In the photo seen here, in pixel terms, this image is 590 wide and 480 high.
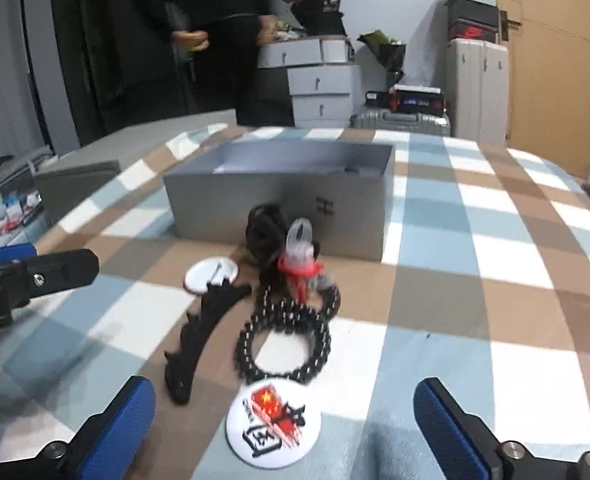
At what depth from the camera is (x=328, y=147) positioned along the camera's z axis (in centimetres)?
30.0

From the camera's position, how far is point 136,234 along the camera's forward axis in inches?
12.39

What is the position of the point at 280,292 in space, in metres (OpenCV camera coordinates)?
(-0.010, 0.034, 0.210)

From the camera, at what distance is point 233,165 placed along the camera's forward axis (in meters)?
0.343

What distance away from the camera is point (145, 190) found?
0.440 metres

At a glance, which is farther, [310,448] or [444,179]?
[444,179]

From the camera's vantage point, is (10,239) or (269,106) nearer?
(10,239)

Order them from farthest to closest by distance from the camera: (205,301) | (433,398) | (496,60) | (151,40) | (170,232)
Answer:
(151,40) → (496,60) → (170,232) → (205,301) → (433,398)

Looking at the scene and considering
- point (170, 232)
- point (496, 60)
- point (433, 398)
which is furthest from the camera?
point (496, 60)

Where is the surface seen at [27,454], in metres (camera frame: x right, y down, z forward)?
(-0.149, 0.111, 0.105)

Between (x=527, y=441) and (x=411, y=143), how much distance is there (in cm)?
50.3

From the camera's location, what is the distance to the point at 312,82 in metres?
1.639

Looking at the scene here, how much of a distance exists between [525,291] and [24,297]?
0.287 metres

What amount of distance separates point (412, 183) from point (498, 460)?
34.1cm

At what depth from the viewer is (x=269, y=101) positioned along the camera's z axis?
205.4cm

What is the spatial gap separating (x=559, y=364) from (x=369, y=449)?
4.92 inches

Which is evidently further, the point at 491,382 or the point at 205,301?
the point at 205,301

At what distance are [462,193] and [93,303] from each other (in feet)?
1.246

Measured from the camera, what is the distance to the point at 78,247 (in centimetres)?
31.3

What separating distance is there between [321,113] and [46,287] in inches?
70.34

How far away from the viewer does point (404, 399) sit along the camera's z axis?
0.445 ft

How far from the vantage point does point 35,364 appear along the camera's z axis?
16.5 cm

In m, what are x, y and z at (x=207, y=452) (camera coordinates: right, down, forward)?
(-0.039, 0.093, 0.119)
